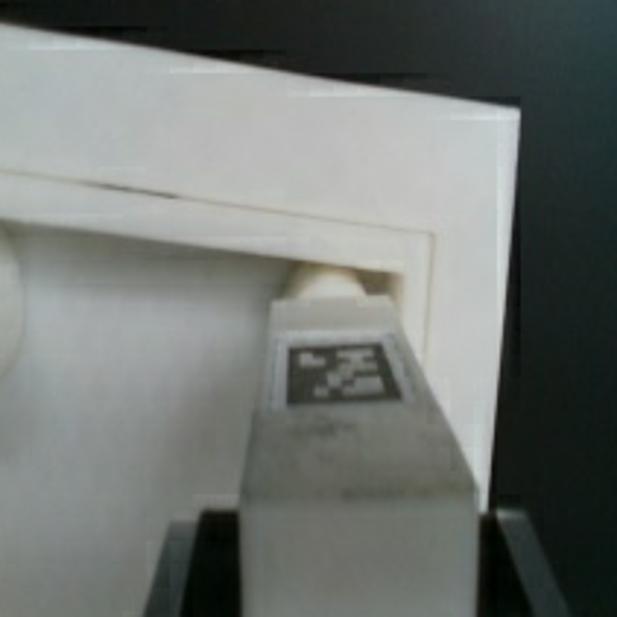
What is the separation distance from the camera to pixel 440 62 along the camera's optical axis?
0.482 ft

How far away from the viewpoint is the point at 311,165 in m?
0.121

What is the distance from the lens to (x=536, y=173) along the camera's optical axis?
5.96 inches

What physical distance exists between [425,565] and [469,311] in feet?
0.232

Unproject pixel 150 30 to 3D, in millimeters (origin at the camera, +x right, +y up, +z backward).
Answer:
(-49, 49, -144)

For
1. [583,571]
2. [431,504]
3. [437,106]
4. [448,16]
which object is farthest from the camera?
[583,571]

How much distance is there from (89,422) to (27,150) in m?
0.056

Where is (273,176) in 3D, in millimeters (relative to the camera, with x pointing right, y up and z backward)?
(-9, 19, -121)

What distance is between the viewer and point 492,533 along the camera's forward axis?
0.270 feet

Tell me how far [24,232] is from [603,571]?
0.209 metres

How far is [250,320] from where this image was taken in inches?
5.97

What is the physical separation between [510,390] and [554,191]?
1.58 inches

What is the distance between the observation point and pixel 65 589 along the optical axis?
16.2cm

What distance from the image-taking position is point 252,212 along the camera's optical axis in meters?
0.122

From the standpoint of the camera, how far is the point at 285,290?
0.481ft

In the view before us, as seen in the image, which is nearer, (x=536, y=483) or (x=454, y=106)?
(x=454, y=106)

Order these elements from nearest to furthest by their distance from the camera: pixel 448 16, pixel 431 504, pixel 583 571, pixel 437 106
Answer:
pixel 431 504, pixel 437 106, pixel 448 16, pixel 583 571

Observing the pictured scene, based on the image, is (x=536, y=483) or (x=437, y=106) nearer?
(x=437, y=106)

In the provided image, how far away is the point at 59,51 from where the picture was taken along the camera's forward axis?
11.7cm

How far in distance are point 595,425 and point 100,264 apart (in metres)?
0.170

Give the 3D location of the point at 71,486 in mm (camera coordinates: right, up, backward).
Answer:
(-80, -34, -157)

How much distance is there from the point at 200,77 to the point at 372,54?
0.057 meters
